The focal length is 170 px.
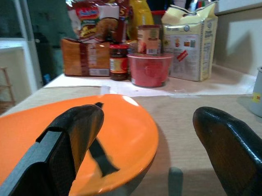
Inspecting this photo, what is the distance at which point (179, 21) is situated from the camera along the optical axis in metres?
0.494

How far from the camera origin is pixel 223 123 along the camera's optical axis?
75 mm

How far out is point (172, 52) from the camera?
52.2cm

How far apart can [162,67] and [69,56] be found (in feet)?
0.993

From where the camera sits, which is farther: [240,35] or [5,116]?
[240,35]

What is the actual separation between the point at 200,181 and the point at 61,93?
33.5 cm

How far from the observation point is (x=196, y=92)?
1.360ft

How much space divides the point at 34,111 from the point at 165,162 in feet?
0.732

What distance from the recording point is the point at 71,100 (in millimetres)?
318

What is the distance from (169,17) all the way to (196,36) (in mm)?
124

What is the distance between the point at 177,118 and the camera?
0.279 meters

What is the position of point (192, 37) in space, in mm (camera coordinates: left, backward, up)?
(-163, -457, 169)

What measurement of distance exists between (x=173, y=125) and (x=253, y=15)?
1.299 ft

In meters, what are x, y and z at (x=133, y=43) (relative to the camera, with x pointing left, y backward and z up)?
(-0.003, -0.532, 0.174)

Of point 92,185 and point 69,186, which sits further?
point 92,185

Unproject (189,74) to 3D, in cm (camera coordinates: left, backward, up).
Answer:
(-17.2, -50.8, 7.3)

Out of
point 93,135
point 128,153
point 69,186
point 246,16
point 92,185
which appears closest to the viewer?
point 69,186

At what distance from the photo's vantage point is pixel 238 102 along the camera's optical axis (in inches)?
13.66

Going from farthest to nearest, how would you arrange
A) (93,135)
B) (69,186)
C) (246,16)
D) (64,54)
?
(64,54) → (246,16) → (93,135) → (69,186)

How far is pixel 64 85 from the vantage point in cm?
45.9

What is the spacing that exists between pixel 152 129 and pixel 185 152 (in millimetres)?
48

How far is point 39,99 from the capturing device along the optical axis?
1.178 ft

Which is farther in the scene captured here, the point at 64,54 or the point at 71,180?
the point at 64,54
